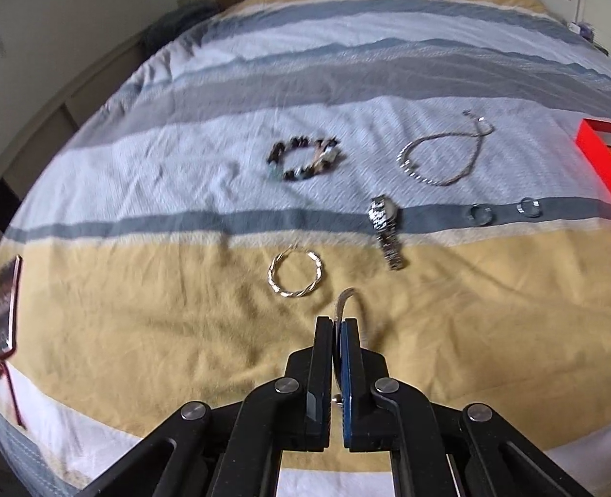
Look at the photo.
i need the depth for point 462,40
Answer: 44.1 centimeters
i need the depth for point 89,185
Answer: 33.7 centimeters
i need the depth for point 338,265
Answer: 21.2 centimeters
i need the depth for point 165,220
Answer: 26.2 centimeters
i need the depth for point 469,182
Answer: 22.8 centimeters
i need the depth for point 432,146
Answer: 25.8 centimeters
